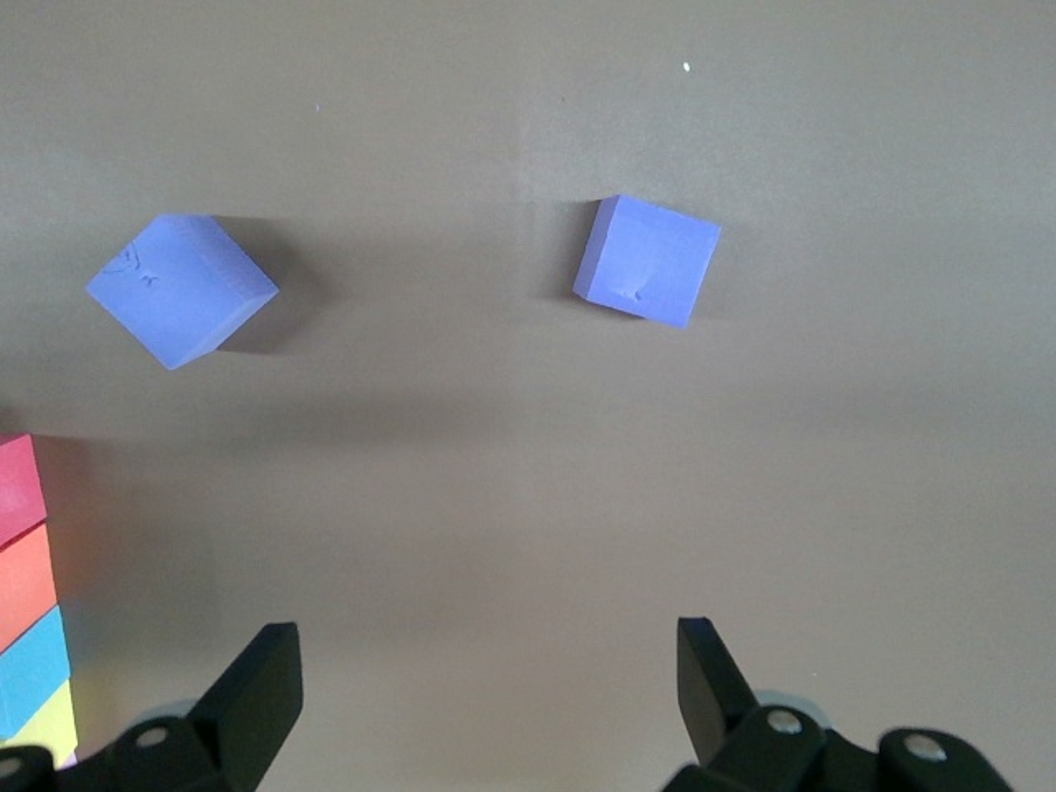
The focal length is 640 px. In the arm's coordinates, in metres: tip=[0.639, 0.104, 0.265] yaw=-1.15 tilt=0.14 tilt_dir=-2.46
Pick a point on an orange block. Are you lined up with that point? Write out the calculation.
Orange block: at (27, 584)
Spot straight below the gripper: (496, 389)
Error right in the picture: about -0.310 m
Error up in the picture: about -0.119 m
Picture right, in the arm's axes = (cos(yaw), sin(yaw)) = (cos(-1.15), sin(-1.15)) = (0.408, -0.913)
Picture up, in the arm's axes = (-sin(yaw), cos(yaw)) = (0.913, 0.408)
Move = error right * picture right + error up * picture up = -0.310 * (0.408, -0.913) + (-0.119) * (0.913, 0.408) = (-0.235, 0.234) m
Goal = tip + move = (0.639, 0.104) + (-0.235, 0.234) = (0.404, 0.338) m
Distance to move = sqrt((-0.235)^2 + 0.234^2) = 0.332 m
Lined up (within 0.02 m)? 0.332 >= 0.02, so no
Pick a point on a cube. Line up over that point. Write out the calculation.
Cube: at (182, 287)
Spot straight below the gripper: (496, 389)
Error right in the picture: about -0.165 m
Error up in the picture: about 0.075 m
Picture right, in the arm's axes = (cos(yaw), sin(yaw)) = (cos(-1.15), sin(-1.15)) = (0.408, -0.913)
Picture up, in the arm's axes = (-sin(yaw), cos(yaw)) = (0.913, 0.408)
Move = error right * picture right + error up * picture up = -0.165 * (0.408, -0.913) + 0.075 * (0.913, 0.408) = (0.001, 0.181) m
Goal = tip + move = (0.639, 0.104) + (0.001, 0.181) = (0.640, 0.285) m
Distance to move = sqrt(0.001^2 + 0.181^2) = 0.181 m
Lined up to begin with (within 0.02 m)? 0.181 >= 0.02, so no
